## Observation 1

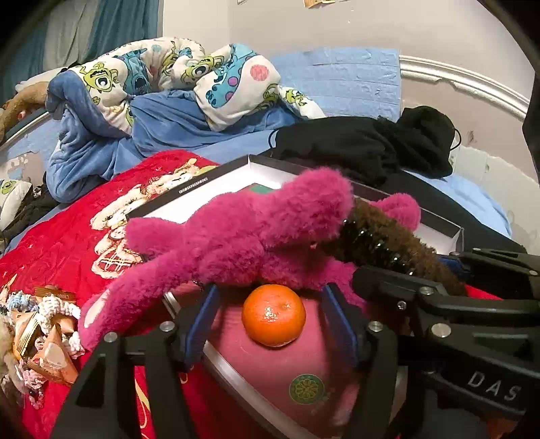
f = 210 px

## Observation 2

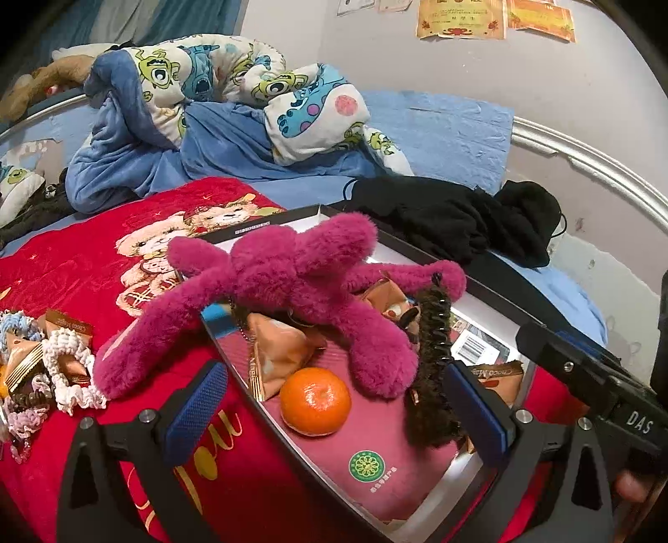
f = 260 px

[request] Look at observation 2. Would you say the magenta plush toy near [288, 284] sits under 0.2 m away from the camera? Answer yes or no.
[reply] Yes
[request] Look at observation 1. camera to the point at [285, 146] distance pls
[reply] 0.426 m
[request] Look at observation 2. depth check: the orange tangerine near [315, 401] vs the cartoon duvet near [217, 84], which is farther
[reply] The cartoon duvet
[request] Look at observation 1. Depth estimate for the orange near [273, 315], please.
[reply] 0.107 m
